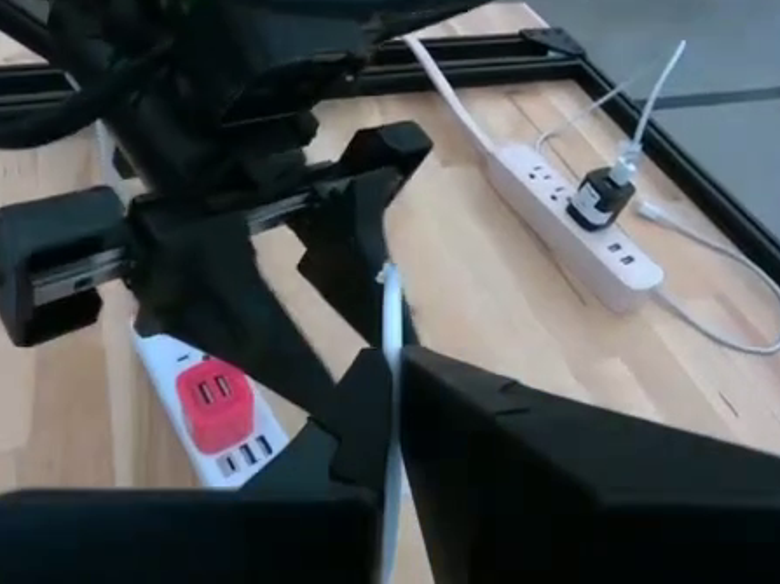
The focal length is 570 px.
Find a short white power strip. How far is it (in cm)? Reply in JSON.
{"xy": [609, 264], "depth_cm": 43.1}
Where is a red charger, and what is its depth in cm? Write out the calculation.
Location: (213, 386)
Edges: (183, 414), (251, 393)
Span in the image = √((251 − 183)² + (414 − 393)²) = 71 px
True span ≈ 3.5 cm
Distance from the camera = focal length × true span ÷ span in the image = 570 × 3.5 ÷ 71 = 28.1 cm
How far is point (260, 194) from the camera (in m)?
0.220
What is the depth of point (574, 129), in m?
0.597
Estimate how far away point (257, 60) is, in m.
0.158
